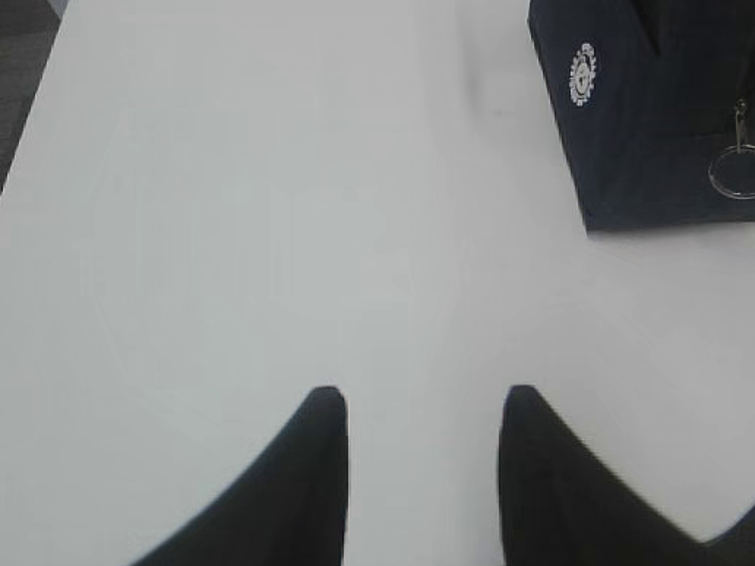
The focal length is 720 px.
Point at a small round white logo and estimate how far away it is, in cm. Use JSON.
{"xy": [583, 75], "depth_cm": 34.3}
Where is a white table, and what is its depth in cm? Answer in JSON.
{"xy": [264, 185], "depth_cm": 40.1}
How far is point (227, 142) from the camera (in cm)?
42.5
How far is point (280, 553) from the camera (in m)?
0.072
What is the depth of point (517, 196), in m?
0.382
